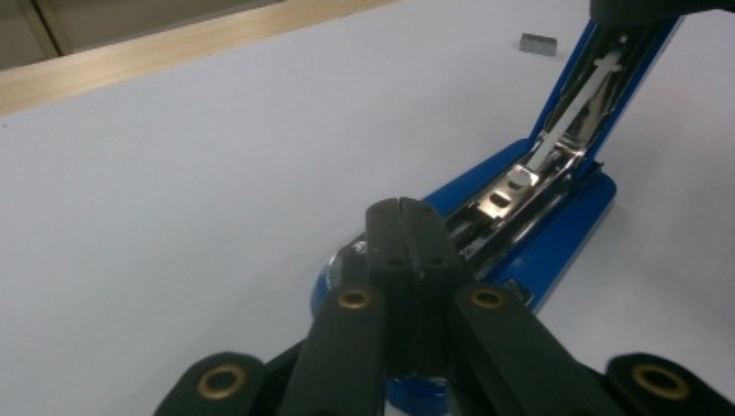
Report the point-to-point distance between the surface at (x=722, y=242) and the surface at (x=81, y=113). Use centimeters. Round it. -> Approximately 30 cm
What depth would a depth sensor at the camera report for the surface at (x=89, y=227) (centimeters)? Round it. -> Approximately 15 cm
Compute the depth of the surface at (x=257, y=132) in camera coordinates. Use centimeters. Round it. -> Approximately 20 cm
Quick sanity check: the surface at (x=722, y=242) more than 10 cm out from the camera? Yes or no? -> Yes
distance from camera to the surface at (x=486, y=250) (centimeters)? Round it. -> Approximately 12 cm
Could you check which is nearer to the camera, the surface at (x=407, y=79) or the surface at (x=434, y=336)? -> The surface at (x=434, y=336)
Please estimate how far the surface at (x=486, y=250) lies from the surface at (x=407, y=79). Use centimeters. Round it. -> Approximately 15 cm
